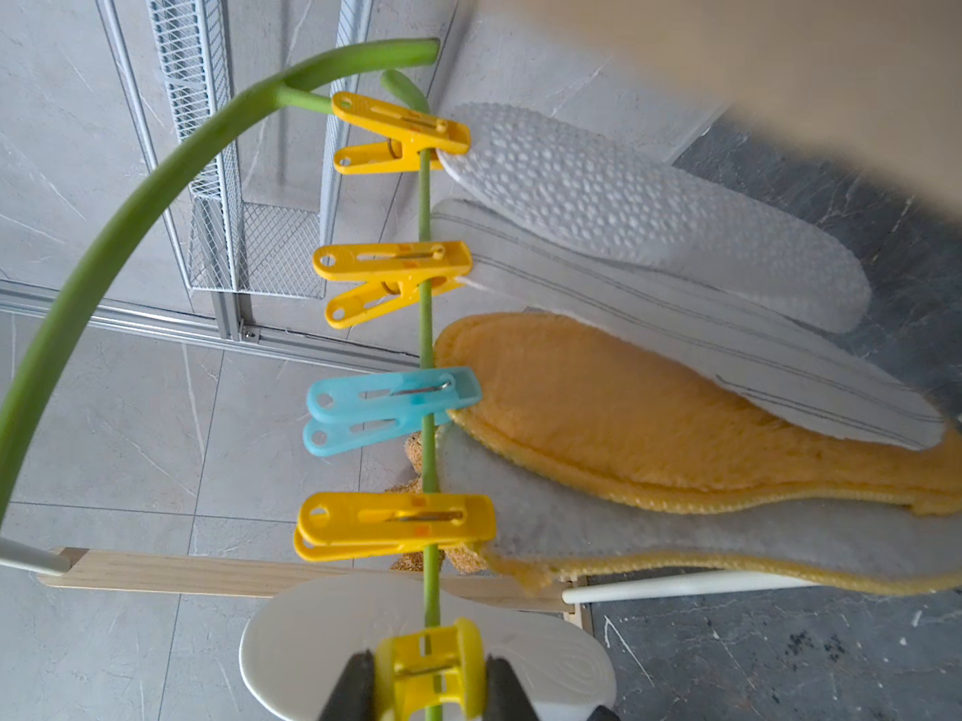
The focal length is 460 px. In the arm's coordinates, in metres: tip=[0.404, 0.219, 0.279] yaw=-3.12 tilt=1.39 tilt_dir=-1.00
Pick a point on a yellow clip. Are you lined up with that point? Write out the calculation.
Yellow clip: pixel (427, 675)
Spot straight below the gripper: (437, 677)
Offset right in the image ≈ -0.002 m
Offset up in the image ≈ 0.001 m
Image right, in the arm's axes = (cos(yaw), sin(yaw)) = (cos(-3.12), sin(-3.12)) = (-1.000, -0.022)
Image up, in the arm's axes = (-sin(yaw), cos(yaw)) = (0.022, -1.000)
Move = offset right * image right + offset up * image up = -0.002 * (-1.000, -0.022) + 0.001 * (0.022, -1.000) = (0.002, -0.001) m
New position = tip + move = (0.404, 0.219) + (0.002, -0.001) = (0.406, 0.218) m
Distance to move = sqrt(0.002^2 + (-0.001)^2) = 0.002 m
Lined up (within 0.02 m)? 0.002 < 0.02, so yes
